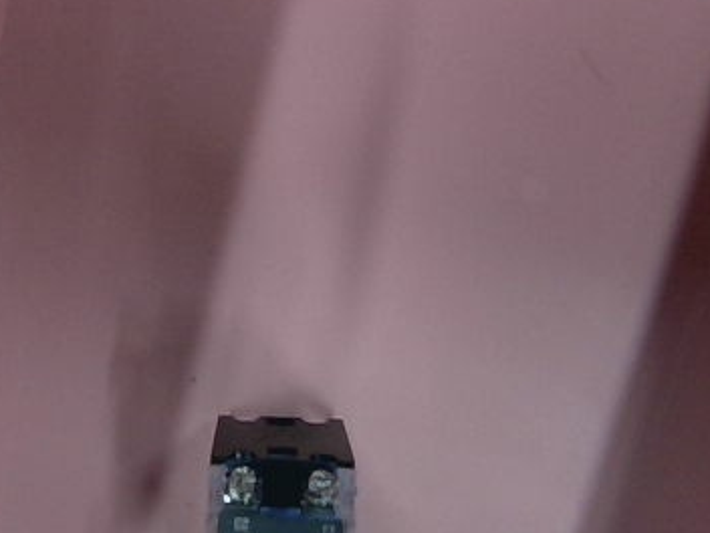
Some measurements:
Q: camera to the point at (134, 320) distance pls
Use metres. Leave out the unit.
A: 0.213
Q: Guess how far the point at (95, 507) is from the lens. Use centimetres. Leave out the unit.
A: 21.7
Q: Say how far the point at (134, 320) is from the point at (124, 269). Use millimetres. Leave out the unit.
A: 12
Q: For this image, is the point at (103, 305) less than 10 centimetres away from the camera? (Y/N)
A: N
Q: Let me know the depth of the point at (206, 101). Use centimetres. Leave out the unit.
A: 21.0
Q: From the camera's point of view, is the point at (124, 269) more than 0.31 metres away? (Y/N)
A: N
